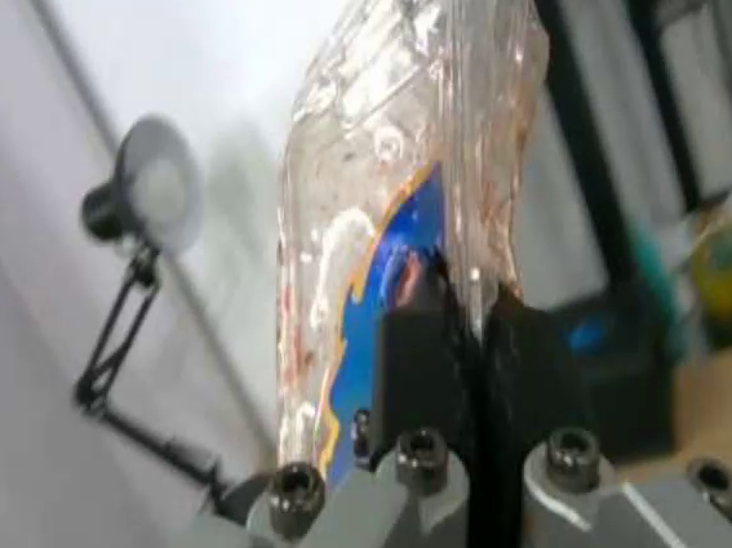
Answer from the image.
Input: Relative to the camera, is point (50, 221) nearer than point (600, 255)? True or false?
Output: false
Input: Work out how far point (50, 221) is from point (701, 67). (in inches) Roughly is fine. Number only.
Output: 60
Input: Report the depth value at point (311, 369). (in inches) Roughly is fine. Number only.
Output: 6
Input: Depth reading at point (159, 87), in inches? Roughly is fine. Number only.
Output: 36
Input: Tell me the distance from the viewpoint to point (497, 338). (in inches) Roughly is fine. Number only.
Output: 5
